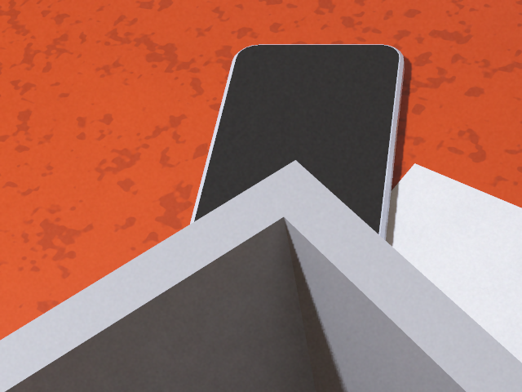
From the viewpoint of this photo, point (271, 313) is 24.0 centimetres away.
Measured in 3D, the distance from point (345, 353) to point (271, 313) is 1.8 centimetres.
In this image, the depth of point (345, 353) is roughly 23.5 centimetres.
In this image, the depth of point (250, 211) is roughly 22.6 centimetres.
